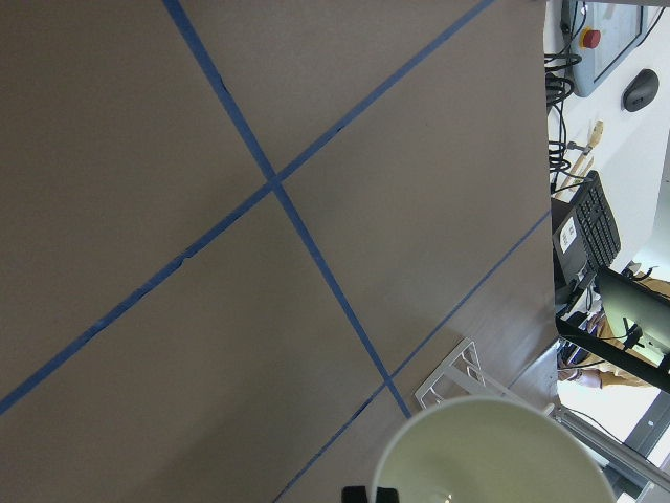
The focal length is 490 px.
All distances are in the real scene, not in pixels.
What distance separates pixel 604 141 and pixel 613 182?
0.181 meters

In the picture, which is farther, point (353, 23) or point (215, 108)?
point (353, 23)

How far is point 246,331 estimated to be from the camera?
1.611 feet

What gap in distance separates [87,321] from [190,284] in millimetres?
85

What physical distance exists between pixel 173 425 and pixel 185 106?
30.8cm

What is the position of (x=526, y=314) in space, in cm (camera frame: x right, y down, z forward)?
(36.9, 11.7, 94.2)

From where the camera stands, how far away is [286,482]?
0.654 meters

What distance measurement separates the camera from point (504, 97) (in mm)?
604

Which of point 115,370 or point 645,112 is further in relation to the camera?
point 645,112

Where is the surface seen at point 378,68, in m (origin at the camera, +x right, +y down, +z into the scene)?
(0.041, -0.175, 0.459)

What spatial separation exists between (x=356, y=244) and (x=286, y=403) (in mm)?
210

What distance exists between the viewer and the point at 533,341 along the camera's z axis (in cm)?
102.9

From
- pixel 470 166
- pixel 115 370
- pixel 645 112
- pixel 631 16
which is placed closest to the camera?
pixel 115 370

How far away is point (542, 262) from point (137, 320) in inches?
28.63

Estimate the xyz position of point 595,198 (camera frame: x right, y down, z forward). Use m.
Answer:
(0.607, -0.130, 1.136)

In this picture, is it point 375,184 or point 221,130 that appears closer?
point 221,130

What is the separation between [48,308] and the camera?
35.5cm

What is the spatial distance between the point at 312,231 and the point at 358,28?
19.1 cm

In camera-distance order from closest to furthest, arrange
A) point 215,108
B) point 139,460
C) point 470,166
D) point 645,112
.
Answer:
point 215,108 → point 139,460 → point 470,166 → point 645,112

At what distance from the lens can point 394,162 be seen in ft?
1.726

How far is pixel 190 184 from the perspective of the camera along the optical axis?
0.386m

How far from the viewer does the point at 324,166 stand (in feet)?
1.529

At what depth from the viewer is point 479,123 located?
59.4 centimetres
